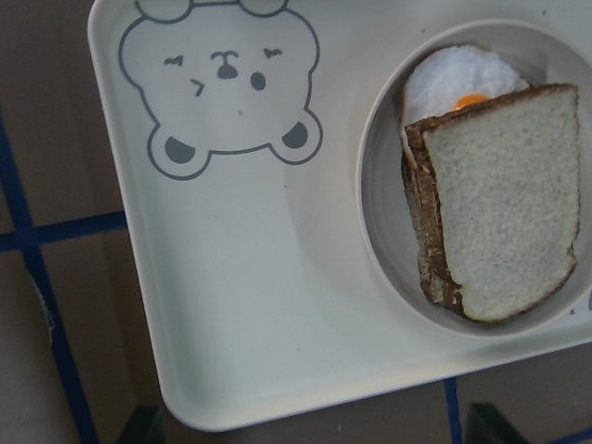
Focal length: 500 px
L/R offset to the fried egg from the tips, in cm? Format: JSON Use signs: + is right.
Answer:
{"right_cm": 9.3}
The fried egg relative to the end effector axis, up/down, as seen from the wrist camera, in cm? Format: JSON Positive means up.
Answer:
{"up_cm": 13.4}
How far should the end effector advance along its axis to be level with the fried egg, in cm? Format: JSON
Answer:
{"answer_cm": 13.6}
